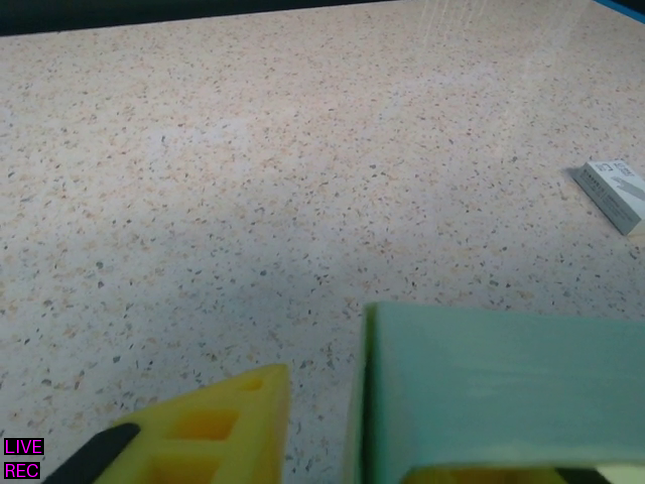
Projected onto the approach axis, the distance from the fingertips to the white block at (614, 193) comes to 0.171 meters.
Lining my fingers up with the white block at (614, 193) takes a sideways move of 0.182 meters right.
